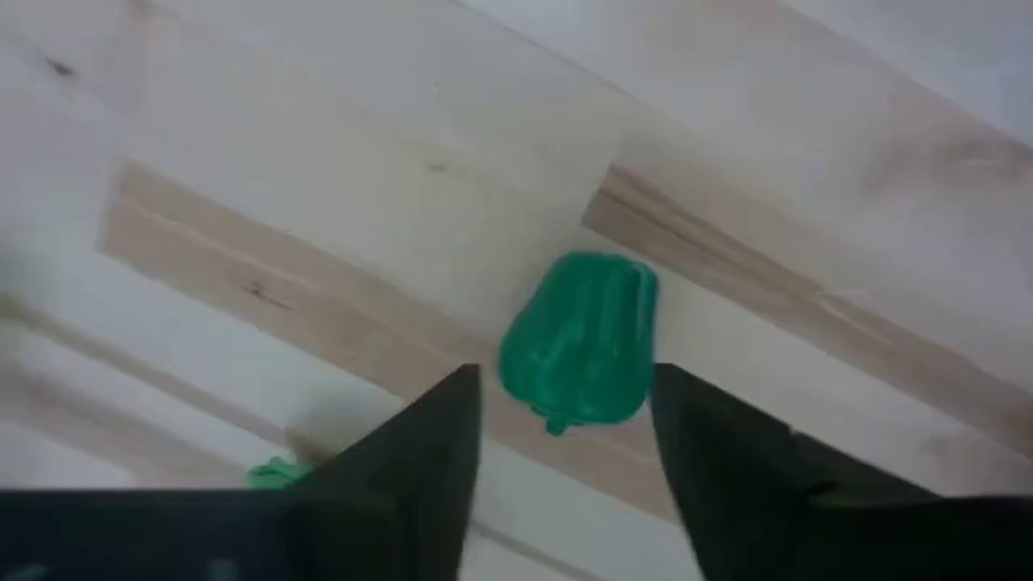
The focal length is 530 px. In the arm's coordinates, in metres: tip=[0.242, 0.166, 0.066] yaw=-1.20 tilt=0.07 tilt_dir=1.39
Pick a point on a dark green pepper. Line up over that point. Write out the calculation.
Dark green pepper: at (580, 341)
Where the gripper would land: (563, 317)
Offset right in the image ≈ 0.005 m
Offset up in the image ≈ -0.006 m
Image right, in the arm's axes = (cos(yaw), sin(yaw)) = (cos(-1.20), sin(-1.20)) = (0.362, -0.932)
Image up, in the arm's axes = (-sin(yaw), cos(yaw)) = (0.932, 0.362)
Move = offset right · image right + offset up · image up = 0.005 · (0.362, -0.932) + (-0.006) · (0.932, 0.362) = (-0.004, -0.007) m
New position = tip + move = (0.242, 0.166) + (-0.004, -0.007) = (0.238, 0.159) m
Distance to move = √((-0.004)² + (-0.007)²) = 0.008 m
Lined up to begin with (within 0.02 m)? 0.008 < 0.02, so yes
